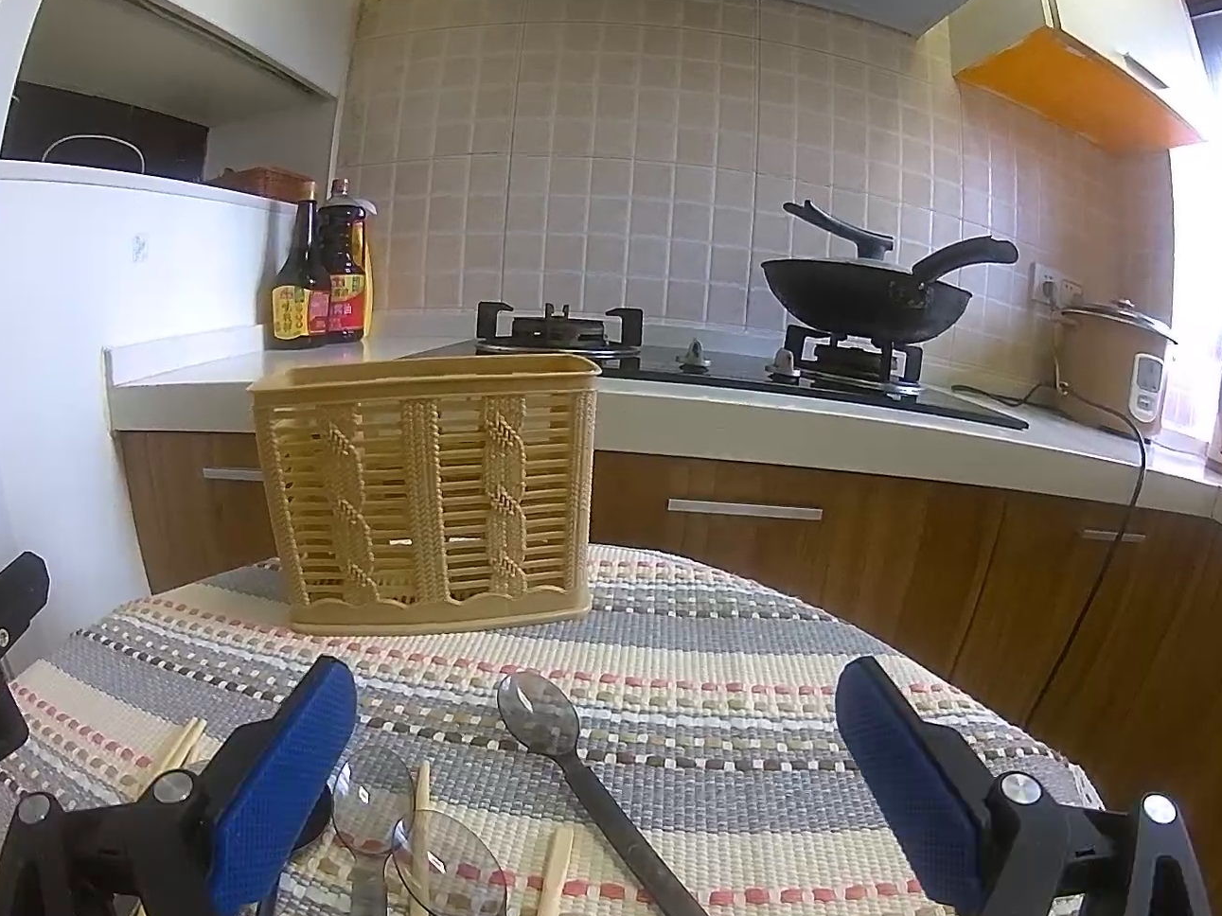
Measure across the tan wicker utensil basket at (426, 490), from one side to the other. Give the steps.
True span ≈ 16.1 cm
Opposite edges: (423, 359), (441, 629)
Span in the image = √((441 - 423)² + (629 - 359)²) = 271 px
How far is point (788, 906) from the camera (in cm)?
16.4
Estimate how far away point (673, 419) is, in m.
0.477
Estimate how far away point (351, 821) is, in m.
0.192
